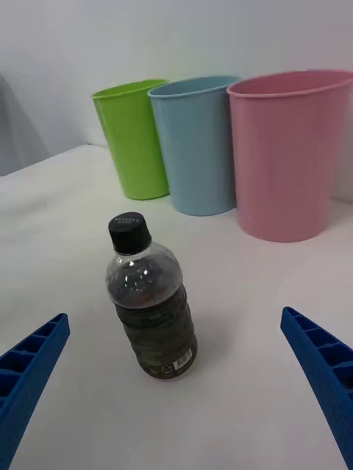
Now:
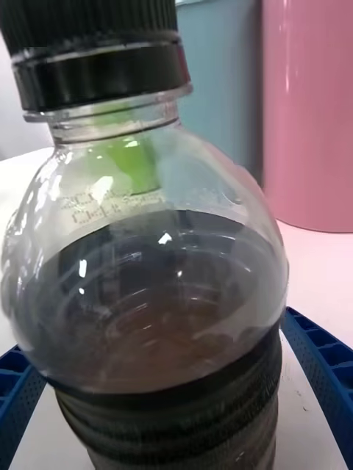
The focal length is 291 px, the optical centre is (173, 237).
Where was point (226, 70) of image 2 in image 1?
[211, 131]
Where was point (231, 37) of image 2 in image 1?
[213, 111]
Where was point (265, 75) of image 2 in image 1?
[233, 139]
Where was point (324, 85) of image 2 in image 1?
[262, 157]
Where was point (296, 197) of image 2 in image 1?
[252, 218]
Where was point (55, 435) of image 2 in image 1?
[109, 340]
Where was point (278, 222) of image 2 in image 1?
[244, 231]
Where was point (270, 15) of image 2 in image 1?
[232, 109]
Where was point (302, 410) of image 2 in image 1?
[219, 335]
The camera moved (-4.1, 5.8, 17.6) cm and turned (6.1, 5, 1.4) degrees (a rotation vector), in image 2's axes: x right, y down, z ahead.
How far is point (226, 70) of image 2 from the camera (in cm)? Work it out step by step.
Same point in image 1: (211, 131)
Lens distortion: small
Without the rotation = (211, 131) rotated by (-6.1, -5, -1.4) degrees = (182, 165)
Shift in y = 165 − 70 = 95 px
Pixels from centre = 165 − 237 = -72 px
Depth = (focal length × move down − pixels from centre × move ahead) ÷ shift = (291 × 5.8 − (-72) × 17.6) ÷ 95 = (1687.8 − (-1267.2)) ÷ 95 = 2955 ÷ 95 = 31.1 cm
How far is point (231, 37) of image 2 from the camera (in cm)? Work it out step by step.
Same point in image 1: (213, 111)
Lens distortion: too large to triangulate
Depth by eye ≈ 29.4 cm
